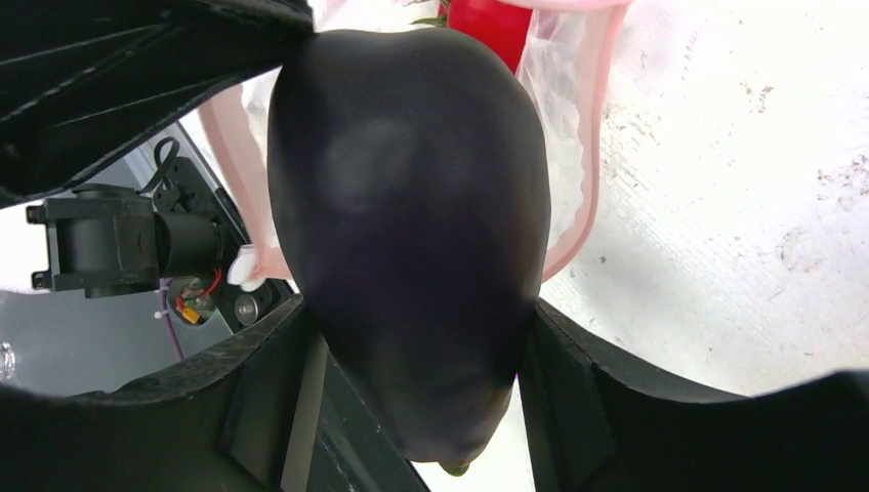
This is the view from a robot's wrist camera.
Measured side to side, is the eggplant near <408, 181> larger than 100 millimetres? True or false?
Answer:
false
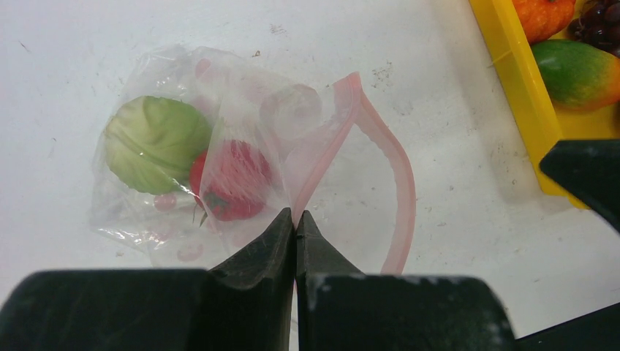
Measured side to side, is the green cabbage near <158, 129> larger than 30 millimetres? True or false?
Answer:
true
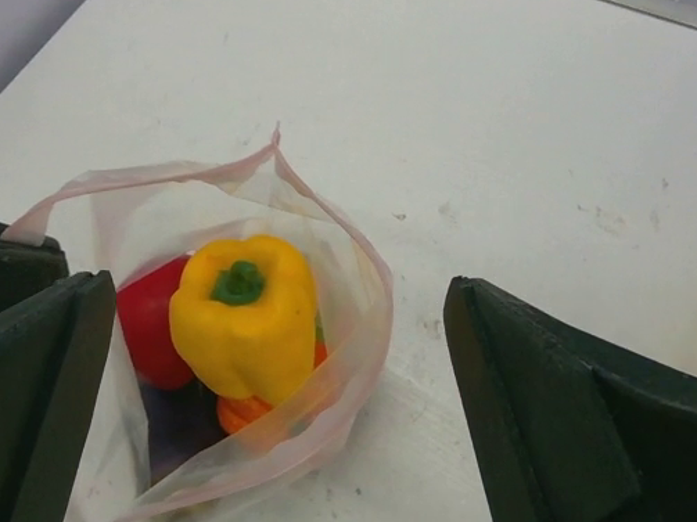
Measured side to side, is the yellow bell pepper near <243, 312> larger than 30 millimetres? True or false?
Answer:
true
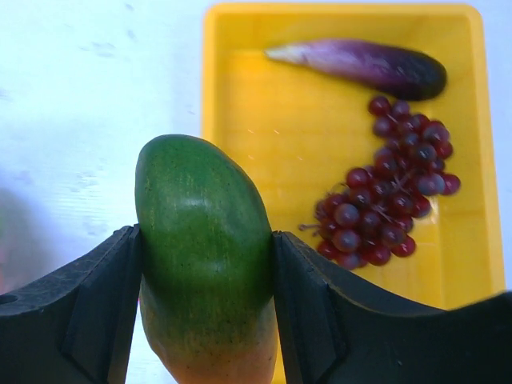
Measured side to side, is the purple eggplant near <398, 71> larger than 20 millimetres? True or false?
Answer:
true
